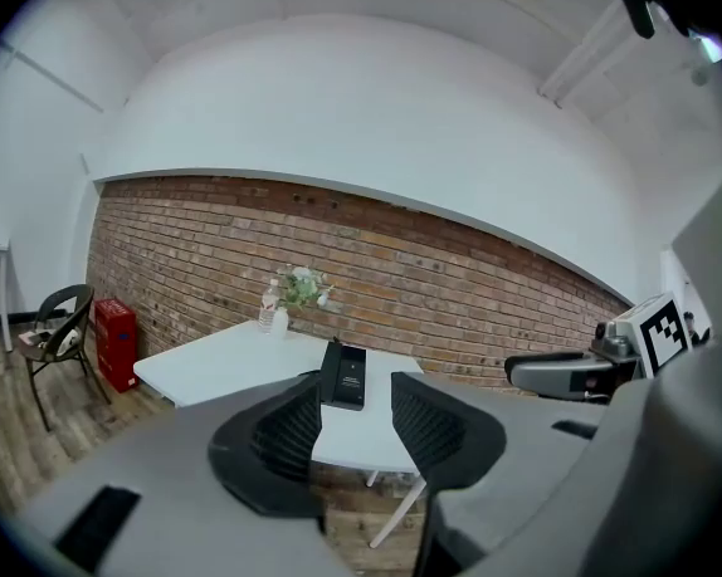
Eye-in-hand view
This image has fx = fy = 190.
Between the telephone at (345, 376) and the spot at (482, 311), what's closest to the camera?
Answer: The telephone at (345, 376).
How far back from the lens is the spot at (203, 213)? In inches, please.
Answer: 32.6 inches.
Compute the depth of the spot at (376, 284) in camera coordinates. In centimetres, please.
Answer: 86.1 centimetres.
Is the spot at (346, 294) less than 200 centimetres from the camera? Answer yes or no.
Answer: Yes.
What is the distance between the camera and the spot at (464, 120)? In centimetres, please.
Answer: 70.7 centimetres.
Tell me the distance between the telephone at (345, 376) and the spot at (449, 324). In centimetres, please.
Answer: 62.8 centimetres.
